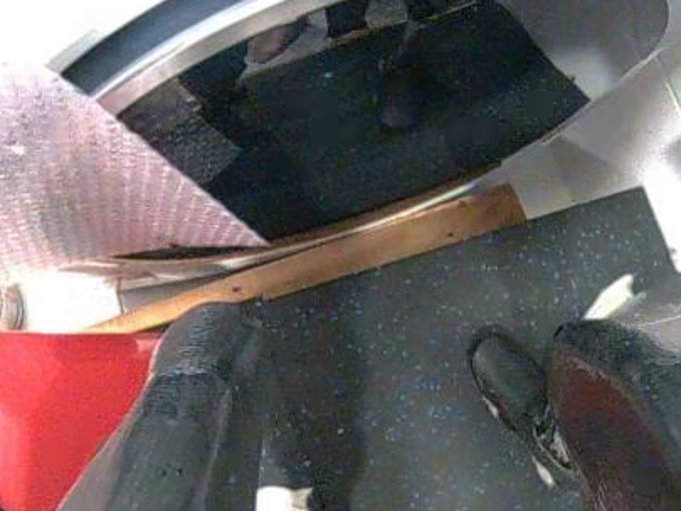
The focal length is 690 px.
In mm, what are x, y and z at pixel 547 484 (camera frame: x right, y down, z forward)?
(221, 246, 717)

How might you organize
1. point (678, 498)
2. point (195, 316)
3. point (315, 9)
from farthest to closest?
1. point (315, 9)
2. point (195, 316)
3. point (678, 498)

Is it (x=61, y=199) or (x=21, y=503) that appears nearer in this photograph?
(x=21, y=503)

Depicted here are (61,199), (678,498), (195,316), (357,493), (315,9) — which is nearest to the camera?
(678,498)

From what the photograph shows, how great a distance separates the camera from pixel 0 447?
0.276 meters

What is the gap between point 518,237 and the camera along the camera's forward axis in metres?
0.774

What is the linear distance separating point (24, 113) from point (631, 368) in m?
0.253

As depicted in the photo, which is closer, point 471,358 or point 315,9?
point 315,9

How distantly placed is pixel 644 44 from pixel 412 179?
27.0cm

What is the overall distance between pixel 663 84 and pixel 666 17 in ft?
0.960

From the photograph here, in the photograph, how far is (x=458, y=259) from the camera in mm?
765

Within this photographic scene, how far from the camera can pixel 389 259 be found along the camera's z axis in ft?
2.506

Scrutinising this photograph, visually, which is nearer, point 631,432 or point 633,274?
point 631,432

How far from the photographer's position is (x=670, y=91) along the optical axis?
0.650m

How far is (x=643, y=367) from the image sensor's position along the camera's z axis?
0.076m

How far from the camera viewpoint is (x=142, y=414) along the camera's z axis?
6.9 centimetres

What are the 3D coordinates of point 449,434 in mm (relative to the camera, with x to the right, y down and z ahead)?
(117, 192, 722)

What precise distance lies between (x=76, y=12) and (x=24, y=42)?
0.074 feet

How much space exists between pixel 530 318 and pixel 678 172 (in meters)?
0.214

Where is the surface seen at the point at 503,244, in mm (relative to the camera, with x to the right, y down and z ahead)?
(184, -12, 771)

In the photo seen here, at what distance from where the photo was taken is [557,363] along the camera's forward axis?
9.9 cm

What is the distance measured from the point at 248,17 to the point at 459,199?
54.5 cm

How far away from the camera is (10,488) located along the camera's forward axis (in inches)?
10.74
